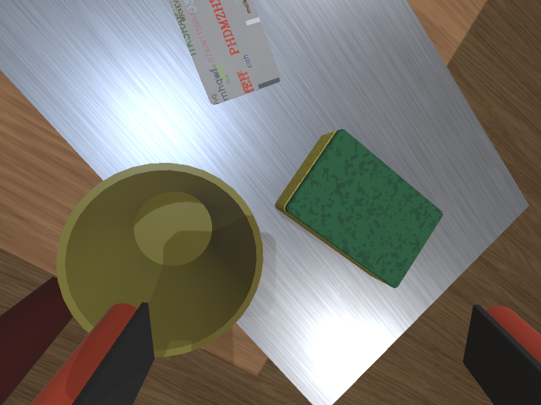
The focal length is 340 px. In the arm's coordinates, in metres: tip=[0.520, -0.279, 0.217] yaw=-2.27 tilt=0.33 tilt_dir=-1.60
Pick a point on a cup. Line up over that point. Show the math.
Cup: pixel (162, 254)
Where the gripper would land: (236, 242)
Gap right in the picture ~ -0.051 m
Gap up in the picture ~ -0.005 m
Picture right, in the arm's axes = (cos(yaw), sin(yaw)) = (cos(-2.27), sin(-2.27)) = (-0.644, -0.765)
Picture up, in the arm's axes = (-sin(yaw), cos(yaw)) = (0.765, -0.644)
Move = gap right * picture right + gap up * picture up = -0.051 * (-0.644, -0.765) + (-0.005) * (0.765, -0.644) = (0.029, 0.042) m
Target = tip + move = (0.520, -0.279) + (0.029, 0.042) = (0.549, -0.237) m
Length of the move = sqrt(0.029**2 + 0.042**2) = 0.051 m
Lined up already (within 0.02 m)? 0.051 >= 0.02, so no
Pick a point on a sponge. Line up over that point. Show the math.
Sponge: pixel (359, 207)
Where the gripper would land: (236, 242)
Gap right in the picture ~ 0.080 m
Gap up in the picture ~ 0.026 m
Picture right, in the arm's axes = (cos(yaw), sin(yaw)) = (cos(-2.27), sin(-2.27)) = (-0.644, -0.765)
Picture up, in the arm's axes = (-sin(yaw), cos(yaw)) = (0.765, -0.644)
Move = gap right * picture right + gap up * picture up = 0.080 * (-0.644, -0.765) + 0.026 * (0.765, -0.644) = (-0.032, -0.078) m
Target = tip + move = (0.520, -0.279) + (-0.032, -0.078) = (0.488, -0.357) m
Length of the move = sqrt((-0.032)**2 + (-0.078)**2) = 0.084 m
Lined up already (within 0.02 m)? 0.084 >= 0.02, so no
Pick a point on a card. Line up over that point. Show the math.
Card: pixel (226, 46)
Where the gripper would land: (236, 242)
Gap right in the picture ~ -0.006 m
Gap up in the picture ~ 0.136 m
Picture right, in the arm's axes = (cos(yaw), sin(yaw)) = (cos(-2.27), sin(-2.27)) = (-0.644, -0.765)
Picture up, in the arm's axes = (-sin(yaw), cos(yaw)) = (0.765, -0.644)
Move = gap right * picture right + gap up * picture up = -0.006 * (-0.644, -0.765) + 0.136 * (0.765, -0.644) = (0.108, -0.083) m
Target = tip + move = (0.520, -0.279) + (0.108, -0.083) = (0.628, -0.362) m
Length of the move = sqrt(0.108**2 + (-0.083)**2) = 0.136 m
Lined up already (within 0.02 m)? 0.136 >= 0.02, so no
